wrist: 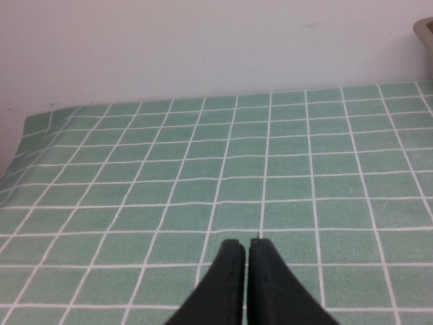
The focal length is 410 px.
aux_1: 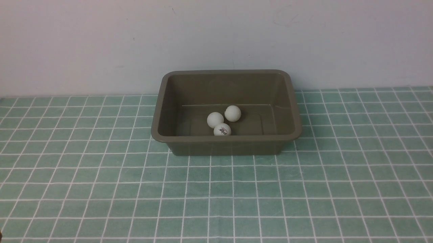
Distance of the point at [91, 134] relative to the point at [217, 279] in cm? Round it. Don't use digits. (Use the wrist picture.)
forty-eight centimetres

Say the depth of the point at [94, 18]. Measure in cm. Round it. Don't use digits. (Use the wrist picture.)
fifty-four centimetres

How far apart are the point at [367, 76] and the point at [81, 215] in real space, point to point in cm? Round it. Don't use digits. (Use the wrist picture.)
forty centimetres

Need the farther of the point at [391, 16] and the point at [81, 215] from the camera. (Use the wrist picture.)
the point at [391, 16]

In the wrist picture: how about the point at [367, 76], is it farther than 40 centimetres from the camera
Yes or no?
yes

